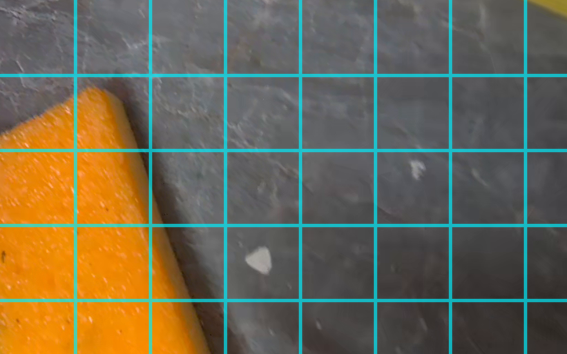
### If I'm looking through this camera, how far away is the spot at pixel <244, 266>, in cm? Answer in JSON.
{"estimate_cm": 16.8}

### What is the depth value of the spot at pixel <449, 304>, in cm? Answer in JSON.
{"estimate_cm": 16.5}

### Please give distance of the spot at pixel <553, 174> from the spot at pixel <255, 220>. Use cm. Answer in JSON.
{"estimate_cm": 9.4}

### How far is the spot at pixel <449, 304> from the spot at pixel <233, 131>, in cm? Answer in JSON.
{"estimate_cm": 9.0}

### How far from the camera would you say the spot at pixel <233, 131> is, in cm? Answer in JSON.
{"estimate_cm": 17.5}

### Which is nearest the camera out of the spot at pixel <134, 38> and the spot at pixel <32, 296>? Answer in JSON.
{"estimate": "spot at pixel <32, 296>"}

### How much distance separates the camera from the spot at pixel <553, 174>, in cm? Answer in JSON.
{"estimate_cm": 17.2}

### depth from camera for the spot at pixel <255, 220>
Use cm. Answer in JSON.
{"estimate_cm": 17.1}

